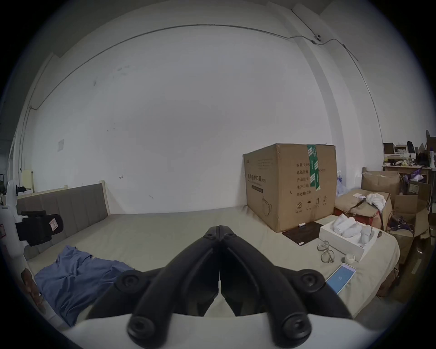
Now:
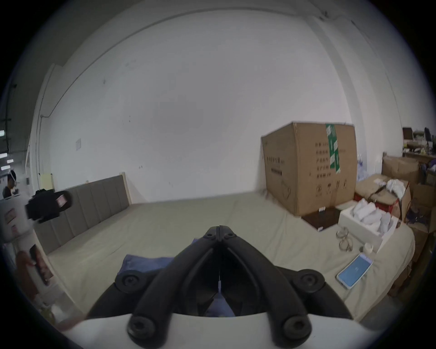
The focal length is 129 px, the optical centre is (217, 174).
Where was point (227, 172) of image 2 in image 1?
[208, 188]
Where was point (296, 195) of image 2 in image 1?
[276, 212]
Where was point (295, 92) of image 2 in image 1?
[279, 112]
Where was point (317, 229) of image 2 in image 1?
[298, 243]
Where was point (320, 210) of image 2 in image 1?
[300, 225]
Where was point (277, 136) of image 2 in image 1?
[260, 155]
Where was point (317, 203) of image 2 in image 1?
[297, 219]
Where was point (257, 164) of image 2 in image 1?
[238, 180]
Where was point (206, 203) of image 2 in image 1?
[187, 218]
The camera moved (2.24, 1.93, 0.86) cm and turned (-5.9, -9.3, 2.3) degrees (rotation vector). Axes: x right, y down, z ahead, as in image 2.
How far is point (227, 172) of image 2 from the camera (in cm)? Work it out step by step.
Same point in image 1: (208, 188)
Lens distortion: small
With the camera's turn undone = (208, 188) rotated by (5.9, 9.3, -2.3) degrees = (229, 175)
Shift in y = 175 - 172 = 3 px, too small to triangulate
Depth ≈ 120.0 cm
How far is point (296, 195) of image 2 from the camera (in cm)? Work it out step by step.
Same point in image 1: (276, 212)
Lens distortion: too large to triangulate
Depth ≈ 60.0 cm
